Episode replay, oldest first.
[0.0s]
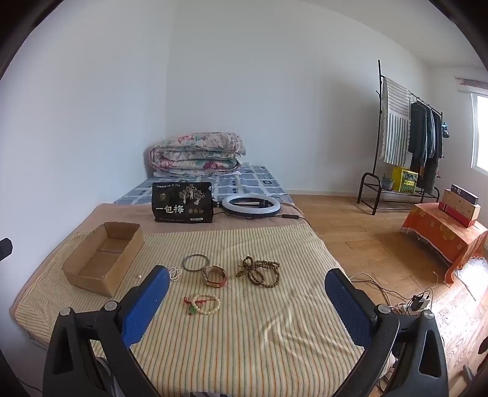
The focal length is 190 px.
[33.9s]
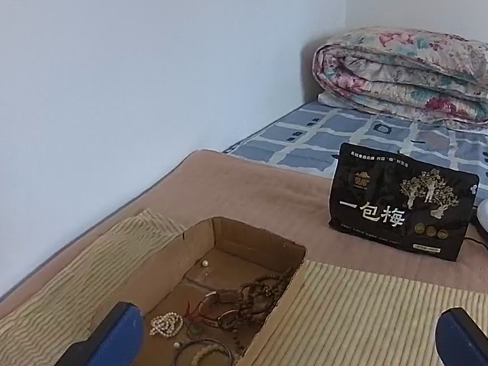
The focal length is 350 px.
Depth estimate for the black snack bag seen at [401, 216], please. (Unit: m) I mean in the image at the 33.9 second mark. 0.552m.
